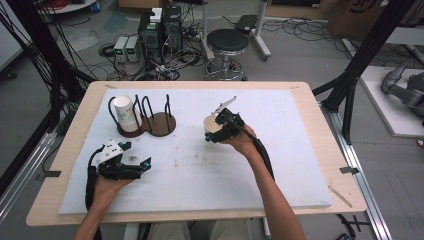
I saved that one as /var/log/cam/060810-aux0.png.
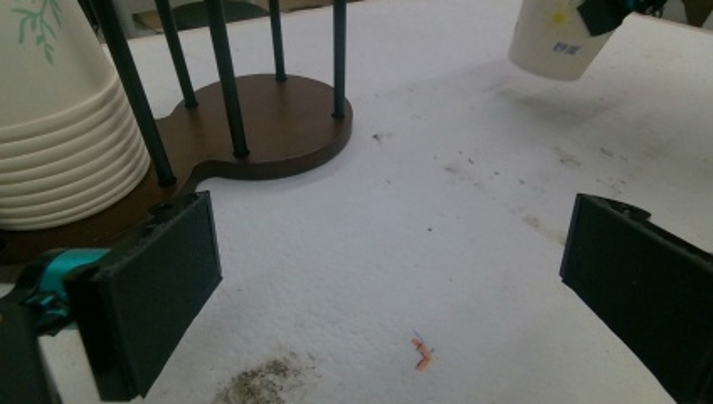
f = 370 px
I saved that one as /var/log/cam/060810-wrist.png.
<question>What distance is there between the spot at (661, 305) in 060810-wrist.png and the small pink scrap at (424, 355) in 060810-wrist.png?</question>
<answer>Roughly 7 cm.</answer>
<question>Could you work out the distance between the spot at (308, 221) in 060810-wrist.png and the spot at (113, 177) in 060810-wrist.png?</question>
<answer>Roughly 8 cm.</answer>
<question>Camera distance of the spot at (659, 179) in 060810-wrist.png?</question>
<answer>Roughly 21 cm.</answer>
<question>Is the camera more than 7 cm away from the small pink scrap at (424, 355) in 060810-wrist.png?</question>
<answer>Yes.</answer>
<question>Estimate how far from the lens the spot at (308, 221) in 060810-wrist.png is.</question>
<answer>Roughly 17 cm.</answer>
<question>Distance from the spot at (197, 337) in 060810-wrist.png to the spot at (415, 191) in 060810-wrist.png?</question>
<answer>Roughly 12 cm.</answer>
